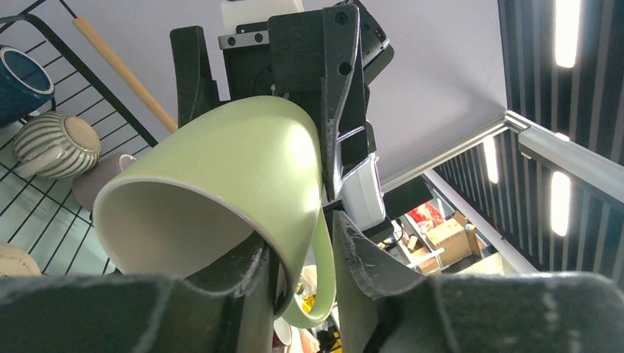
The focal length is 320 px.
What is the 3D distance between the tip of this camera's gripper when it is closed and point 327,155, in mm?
32

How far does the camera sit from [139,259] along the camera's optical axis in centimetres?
13.0

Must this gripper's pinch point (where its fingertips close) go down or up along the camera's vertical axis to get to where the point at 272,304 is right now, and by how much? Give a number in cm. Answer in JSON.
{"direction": "down", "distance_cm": 2.1}

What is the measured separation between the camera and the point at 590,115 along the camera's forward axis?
221.0cm

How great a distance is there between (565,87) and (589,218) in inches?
46.91

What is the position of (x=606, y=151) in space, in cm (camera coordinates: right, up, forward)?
(203.9, 18.5, 218.1)

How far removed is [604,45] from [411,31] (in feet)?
6.520

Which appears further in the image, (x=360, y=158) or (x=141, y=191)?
(x=360, y=158)

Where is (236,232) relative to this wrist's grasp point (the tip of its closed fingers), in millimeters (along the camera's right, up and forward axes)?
(-38, -10, 12)

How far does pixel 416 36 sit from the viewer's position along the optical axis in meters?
0.708

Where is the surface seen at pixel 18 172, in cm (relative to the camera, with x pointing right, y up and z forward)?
(-40.6, 0.7, 43.1)

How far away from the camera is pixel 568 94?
7.388 feet

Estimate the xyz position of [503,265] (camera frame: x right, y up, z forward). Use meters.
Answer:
(2.304, -1.061, 3.805)

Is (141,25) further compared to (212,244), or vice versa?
(141,25)

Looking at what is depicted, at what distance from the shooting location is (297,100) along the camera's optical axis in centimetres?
22.6

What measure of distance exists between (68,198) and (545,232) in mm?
3945

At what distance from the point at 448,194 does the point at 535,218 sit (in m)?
1.260

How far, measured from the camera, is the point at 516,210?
3.521 m

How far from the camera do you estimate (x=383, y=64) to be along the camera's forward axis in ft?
1.003

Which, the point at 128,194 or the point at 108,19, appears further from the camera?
the point at 108,19

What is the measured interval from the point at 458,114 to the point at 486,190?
3557 mm

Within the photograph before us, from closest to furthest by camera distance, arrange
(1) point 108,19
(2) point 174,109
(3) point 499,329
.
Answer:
(3) point 499,329 → (1) point 108,19 → (2) point 174,109

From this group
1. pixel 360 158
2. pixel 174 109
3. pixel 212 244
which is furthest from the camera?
pixel 174 109

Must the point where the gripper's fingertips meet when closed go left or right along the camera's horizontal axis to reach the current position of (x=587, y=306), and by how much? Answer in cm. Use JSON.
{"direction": "right", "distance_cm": 2.9}

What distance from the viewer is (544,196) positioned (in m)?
3.014

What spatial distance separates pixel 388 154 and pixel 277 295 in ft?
2.621

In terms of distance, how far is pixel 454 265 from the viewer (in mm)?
3996
